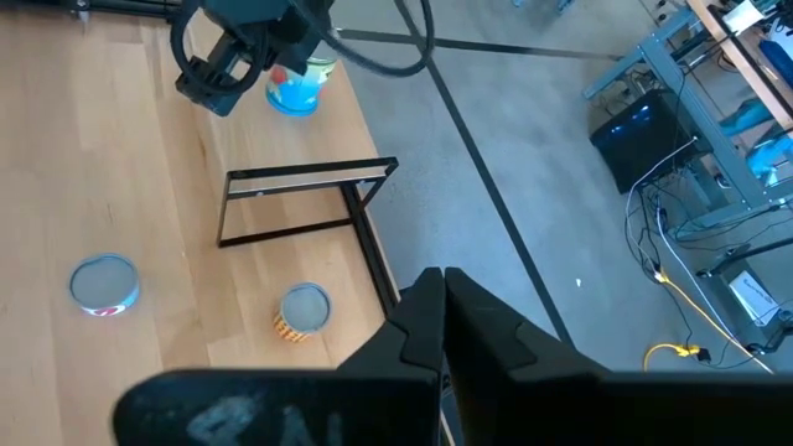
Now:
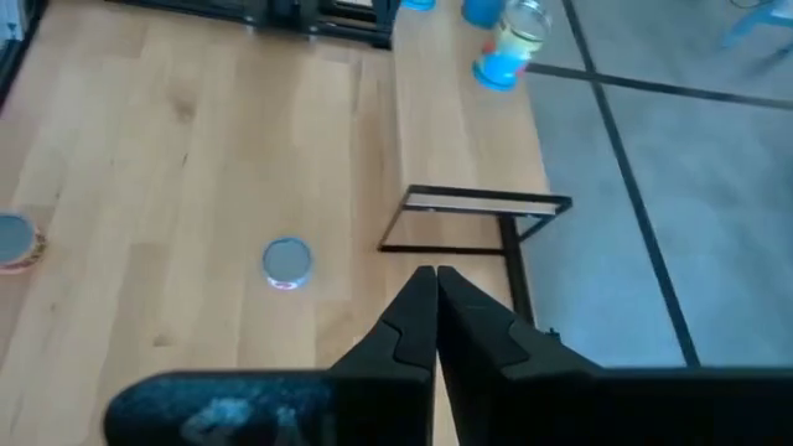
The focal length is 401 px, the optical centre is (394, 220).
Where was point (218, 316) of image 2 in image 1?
[21, 370]
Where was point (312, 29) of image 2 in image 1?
[82, 3]
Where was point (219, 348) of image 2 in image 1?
[31, 407]
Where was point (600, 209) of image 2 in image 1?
[443, 163]
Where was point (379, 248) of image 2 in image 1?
[218, 244]
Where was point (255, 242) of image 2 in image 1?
[57, 270]
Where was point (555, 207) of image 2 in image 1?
[385, 168]
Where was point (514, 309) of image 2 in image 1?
[370, 272]
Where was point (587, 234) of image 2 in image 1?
[437, 187]
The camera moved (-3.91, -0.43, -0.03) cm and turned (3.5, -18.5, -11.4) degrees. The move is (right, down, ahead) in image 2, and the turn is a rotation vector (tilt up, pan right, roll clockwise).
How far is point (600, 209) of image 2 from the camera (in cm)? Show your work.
Match in image 1: (443, 163)
Lens distortion: small
Without the rotation = (443, 163) rotated by (-3.5, 18.5, 11.4) degrees = (593, 209)
Disparity in x = 593 − 600 = -7 px, too small to triangulate
Depth by eye ≈ 180.8 cm
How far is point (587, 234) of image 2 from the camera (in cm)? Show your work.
Match in image 1: (437, 187)
Lens distortion: small
Without the rotation = (437, 187) rotated by (-3.5, 18.5, 11.4) degrees = (581, 233)
Disparity in x = 581 − 587 = -6 px, too small to triangulate
Depth by eye ≈ 173.6 cm
